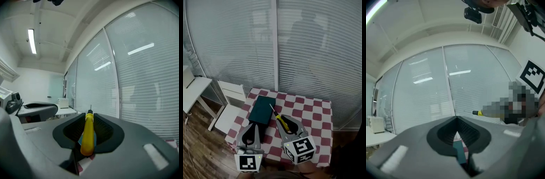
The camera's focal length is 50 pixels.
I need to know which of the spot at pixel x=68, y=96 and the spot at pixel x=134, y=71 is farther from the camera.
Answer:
The spot at pixel x=68, y=96
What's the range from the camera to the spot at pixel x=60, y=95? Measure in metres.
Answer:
2.76 meters
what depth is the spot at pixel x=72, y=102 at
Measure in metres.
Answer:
1.42 meters
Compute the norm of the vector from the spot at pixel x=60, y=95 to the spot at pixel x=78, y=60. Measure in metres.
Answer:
2.27 meters
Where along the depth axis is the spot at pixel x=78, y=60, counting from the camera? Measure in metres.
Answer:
1.31 meters
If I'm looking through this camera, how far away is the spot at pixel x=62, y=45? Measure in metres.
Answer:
1.85 meters
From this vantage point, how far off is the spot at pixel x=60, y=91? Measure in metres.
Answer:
2.77 meters
